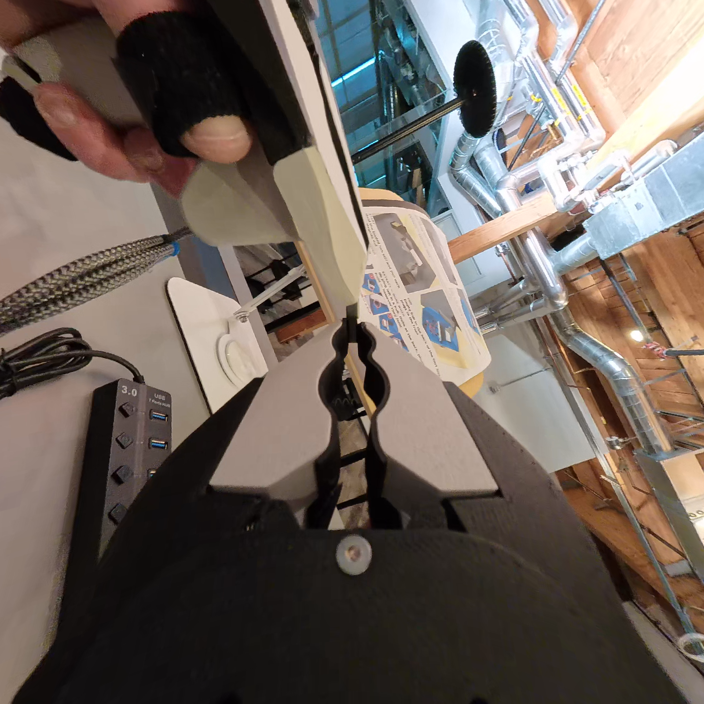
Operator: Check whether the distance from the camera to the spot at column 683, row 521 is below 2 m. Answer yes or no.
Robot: no
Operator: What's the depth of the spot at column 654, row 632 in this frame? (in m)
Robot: It's roughly 4.85 m from the lens.
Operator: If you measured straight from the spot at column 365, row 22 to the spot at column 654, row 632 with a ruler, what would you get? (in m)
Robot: Somewhere around 11.01 m.
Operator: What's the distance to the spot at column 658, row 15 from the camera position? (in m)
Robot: I'd say 1.97 m.
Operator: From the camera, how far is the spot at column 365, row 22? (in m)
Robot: Somewhere near 4.77 m.
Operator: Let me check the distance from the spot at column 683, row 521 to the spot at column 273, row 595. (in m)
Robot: Best guess: 4.06 m.
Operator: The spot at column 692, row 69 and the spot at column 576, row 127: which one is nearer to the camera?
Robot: The spot at column 692, row 69.
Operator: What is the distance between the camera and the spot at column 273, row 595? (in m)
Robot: Its depth is about 0.04 m.
